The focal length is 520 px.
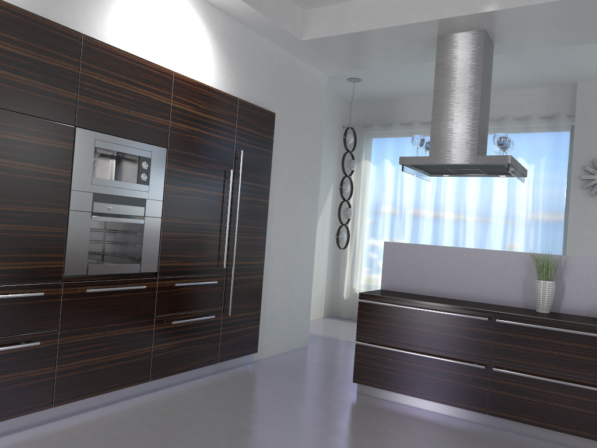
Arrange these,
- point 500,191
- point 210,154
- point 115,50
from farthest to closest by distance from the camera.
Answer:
1. point 500,191
2. point 210,154
3. point 115,50

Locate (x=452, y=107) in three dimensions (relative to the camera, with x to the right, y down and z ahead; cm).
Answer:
(137, -103, 459)

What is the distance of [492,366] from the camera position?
3.80 m

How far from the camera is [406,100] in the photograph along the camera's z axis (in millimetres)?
7953

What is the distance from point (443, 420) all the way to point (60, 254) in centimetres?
296

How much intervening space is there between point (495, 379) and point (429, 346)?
521 millimetres

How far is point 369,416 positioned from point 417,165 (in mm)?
2320

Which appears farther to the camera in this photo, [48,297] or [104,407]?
[104,407]

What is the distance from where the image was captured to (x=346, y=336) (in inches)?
269

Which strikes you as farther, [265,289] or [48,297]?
[265,289]

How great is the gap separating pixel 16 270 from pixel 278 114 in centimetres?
306

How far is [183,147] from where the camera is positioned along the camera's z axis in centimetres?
413

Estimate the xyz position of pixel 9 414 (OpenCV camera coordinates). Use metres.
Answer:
(-1.71, 1.12, 3.05)

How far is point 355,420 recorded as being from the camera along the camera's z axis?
374 cm

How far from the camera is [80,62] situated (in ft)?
10.9

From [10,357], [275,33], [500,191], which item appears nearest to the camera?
[10,357]

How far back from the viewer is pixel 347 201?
23.7 ft

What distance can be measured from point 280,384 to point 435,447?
1529mm

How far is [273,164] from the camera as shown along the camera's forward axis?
530cm

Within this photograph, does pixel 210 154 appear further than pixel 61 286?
Yes

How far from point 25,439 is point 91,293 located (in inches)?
36.8

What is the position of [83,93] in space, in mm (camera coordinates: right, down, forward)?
(-1394, -847, 3345)

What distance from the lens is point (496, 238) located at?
7090 millimetres
